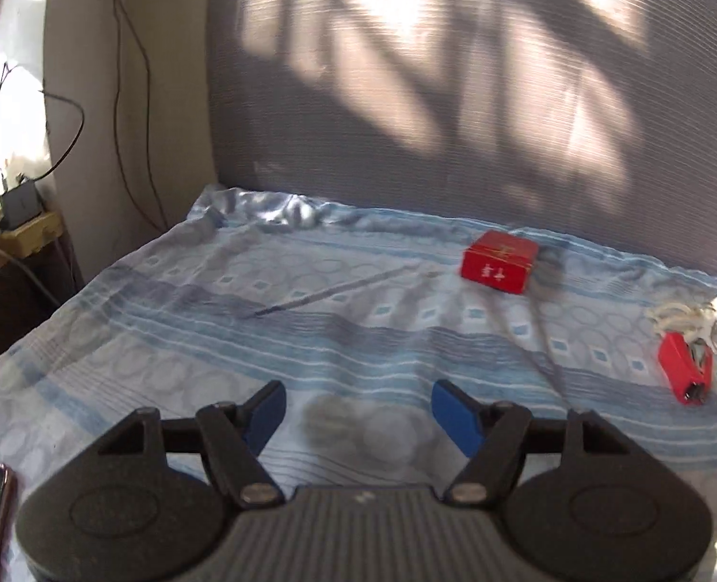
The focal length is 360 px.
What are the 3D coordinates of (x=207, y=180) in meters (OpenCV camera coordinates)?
(-0.199, -0.147, 0.423)

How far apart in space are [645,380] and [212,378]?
282 mm

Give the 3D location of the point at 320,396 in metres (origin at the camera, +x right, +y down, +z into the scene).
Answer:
(-0.019, 0.054, 0.175)

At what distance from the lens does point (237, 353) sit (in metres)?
0.206

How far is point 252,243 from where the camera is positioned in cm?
34.5

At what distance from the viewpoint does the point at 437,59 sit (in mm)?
290

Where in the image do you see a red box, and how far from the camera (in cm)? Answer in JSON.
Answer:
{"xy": [499, 261], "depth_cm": 26.6}

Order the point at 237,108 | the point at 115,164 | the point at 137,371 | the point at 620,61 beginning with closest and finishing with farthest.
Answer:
the point at 137,371 → the point at 620,61 → the point at 237,108 → the point at 115,164

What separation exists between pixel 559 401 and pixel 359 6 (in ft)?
1.257

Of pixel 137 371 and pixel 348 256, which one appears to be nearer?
pixel 137 371

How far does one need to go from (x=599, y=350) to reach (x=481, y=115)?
0.244 m

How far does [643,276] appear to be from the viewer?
300mm

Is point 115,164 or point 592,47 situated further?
point 115,164

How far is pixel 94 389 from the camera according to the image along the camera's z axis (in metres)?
0.171

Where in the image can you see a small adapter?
(20, 203)

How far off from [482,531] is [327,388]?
0.455 feet

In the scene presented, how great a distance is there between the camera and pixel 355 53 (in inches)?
12.01

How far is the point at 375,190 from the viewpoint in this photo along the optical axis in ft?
1.255

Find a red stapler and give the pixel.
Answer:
(686, 366)

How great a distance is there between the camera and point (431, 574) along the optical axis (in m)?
0.039
